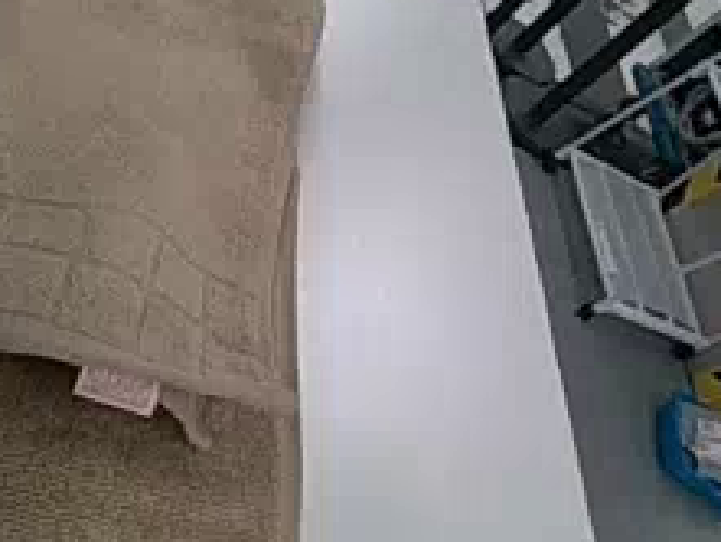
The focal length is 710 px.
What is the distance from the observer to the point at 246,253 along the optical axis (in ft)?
1.00

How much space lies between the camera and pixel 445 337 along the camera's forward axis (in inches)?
15.00

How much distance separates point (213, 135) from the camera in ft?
1.07

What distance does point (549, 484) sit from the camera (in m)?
0.37

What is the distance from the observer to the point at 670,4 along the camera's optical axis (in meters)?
2.01

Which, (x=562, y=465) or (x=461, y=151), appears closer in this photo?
(x=562, y=465)

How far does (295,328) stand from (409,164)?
160 millimetres

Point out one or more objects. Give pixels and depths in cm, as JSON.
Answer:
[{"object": "towel", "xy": [89, 96], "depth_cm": 29.3}]

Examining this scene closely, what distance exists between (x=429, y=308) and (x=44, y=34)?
0.23 metres

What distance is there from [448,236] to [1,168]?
0.834 ft

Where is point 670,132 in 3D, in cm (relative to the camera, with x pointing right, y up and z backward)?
(98.7, 44.7, -247.2)

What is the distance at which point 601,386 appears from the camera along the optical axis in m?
1.87

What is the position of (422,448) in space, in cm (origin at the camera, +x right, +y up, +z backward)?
(2.8, -8.3, -33.5)

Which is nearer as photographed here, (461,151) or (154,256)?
(154,256)

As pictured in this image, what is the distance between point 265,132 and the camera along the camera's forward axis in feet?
1.13

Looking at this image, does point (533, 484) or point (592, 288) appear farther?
point (592, 288)

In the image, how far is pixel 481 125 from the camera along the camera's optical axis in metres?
0.51

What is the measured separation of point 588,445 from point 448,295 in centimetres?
146.4
